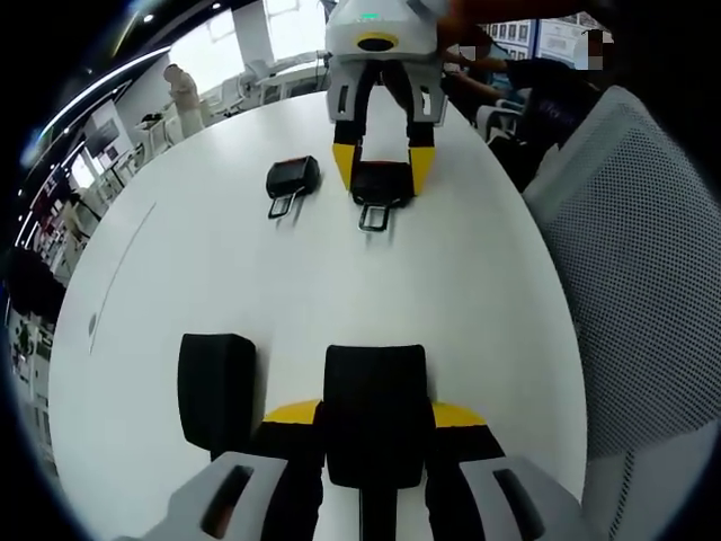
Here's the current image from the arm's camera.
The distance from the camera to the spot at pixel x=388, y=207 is 0.20 m.
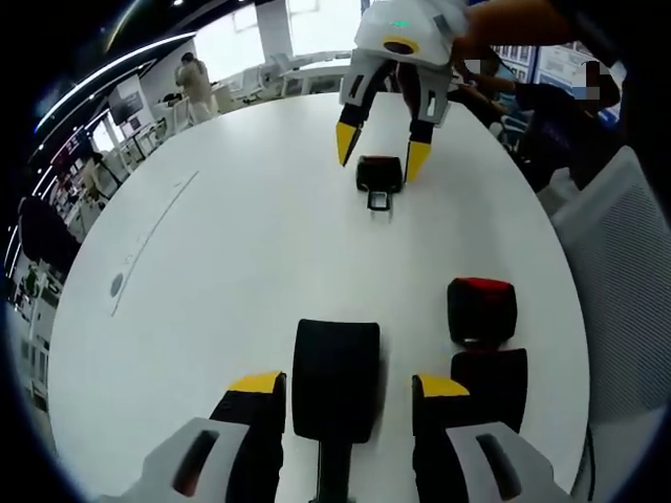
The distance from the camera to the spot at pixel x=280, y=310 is 0.17 m.
